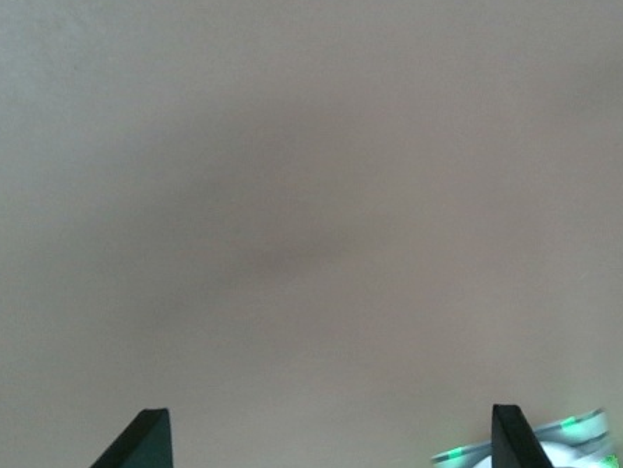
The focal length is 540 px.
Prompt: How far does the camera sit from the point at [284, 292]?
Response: 53 centimetres.

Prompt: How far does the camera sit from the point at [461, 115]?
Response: 44 centimetres.

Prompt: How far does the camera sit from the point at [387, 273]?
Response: 51 centimetres.

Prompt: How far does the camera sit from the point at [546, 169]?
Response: 45 centimetres.

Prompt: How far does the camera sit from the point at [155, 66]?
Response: 44 centimetres.

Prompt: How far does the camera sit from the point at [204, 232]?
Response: 51 centimetres.

